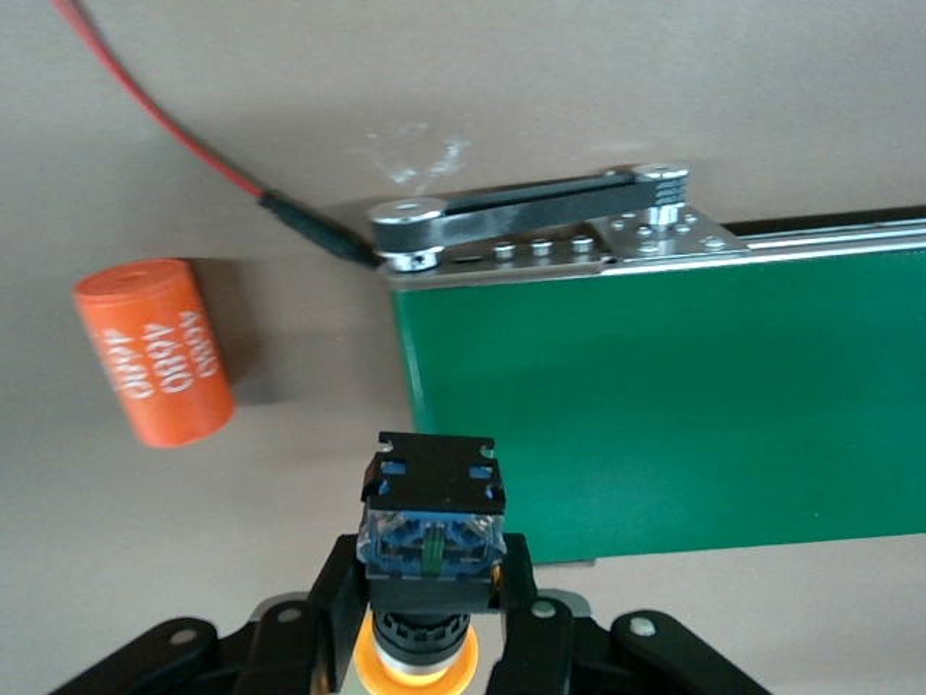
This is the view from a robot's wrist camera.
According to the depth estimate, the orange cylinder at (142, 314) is 9.4 inches from the camera.
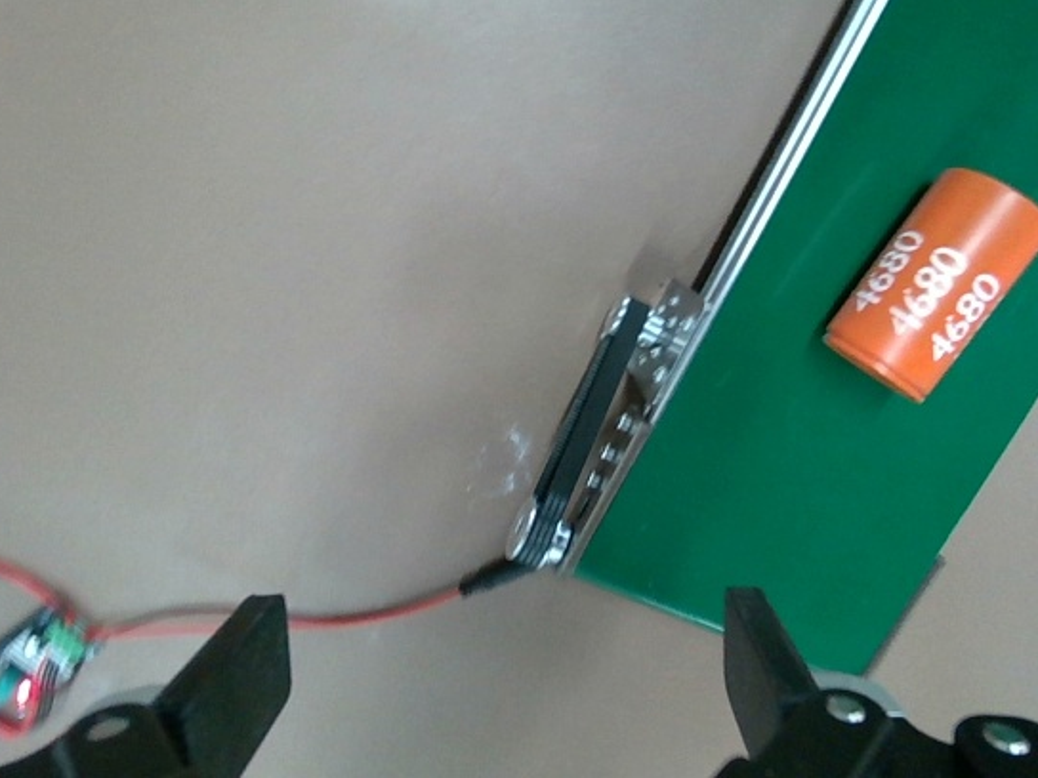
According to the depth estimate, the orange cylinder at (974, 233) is 10.9 inches from the camera.
